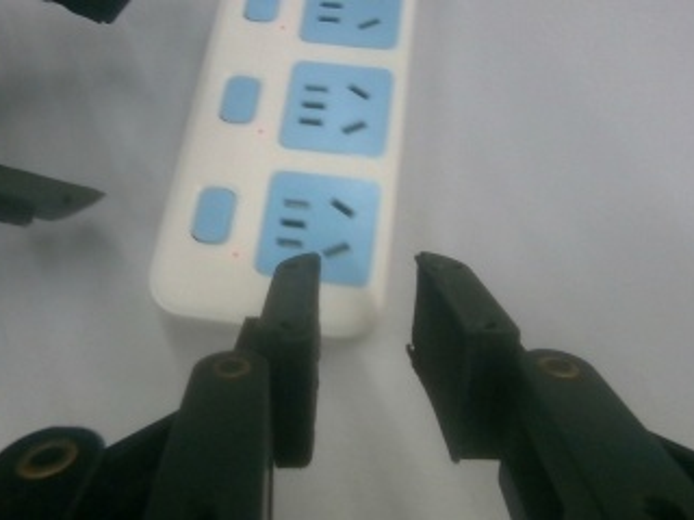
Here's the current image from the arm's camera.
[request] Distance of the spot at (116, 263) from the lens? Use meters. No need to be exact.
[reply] I'd estimate 0.17m.
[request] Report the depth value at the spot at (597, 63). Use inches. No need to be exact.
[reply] Maybe 8in.
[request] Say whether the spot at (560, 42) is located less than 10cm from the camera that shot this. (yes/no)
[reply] No.
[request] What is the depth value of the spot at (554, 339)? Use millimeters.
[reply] That's 165mm.
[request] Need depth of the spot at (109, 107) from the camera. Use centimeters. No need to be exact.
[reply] 19cm or so.
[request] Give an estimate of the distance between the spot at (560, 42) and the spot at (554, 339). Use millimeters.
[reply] Roughly 124mm.
